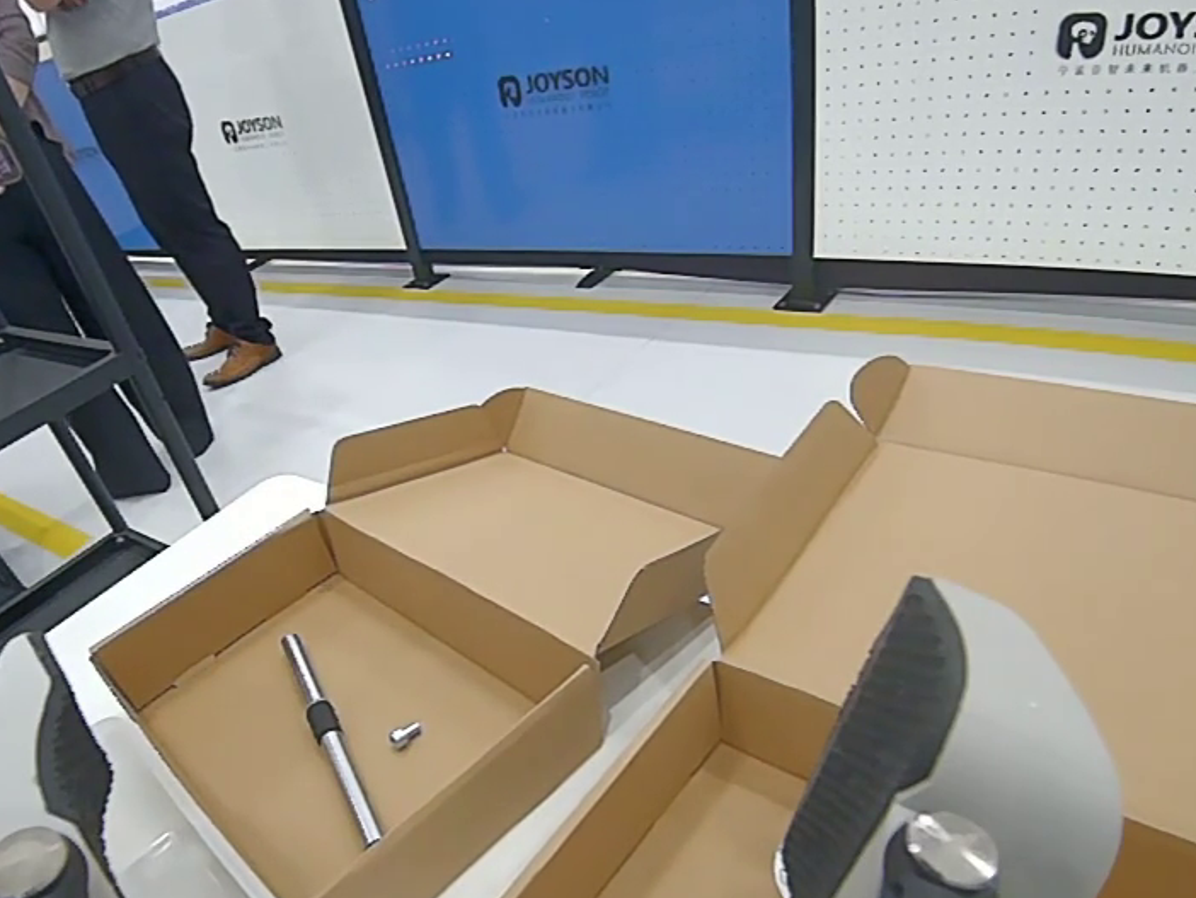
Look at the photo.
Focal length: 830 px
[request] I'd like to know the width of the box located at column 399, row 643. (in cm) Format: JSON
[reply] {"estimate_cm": 21.7}
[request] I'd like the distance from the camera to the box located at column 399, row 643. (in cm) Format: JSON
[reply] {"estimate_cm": 60.3}
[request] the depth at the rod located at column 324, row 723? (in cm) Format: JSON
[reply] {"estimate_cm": 54.3}
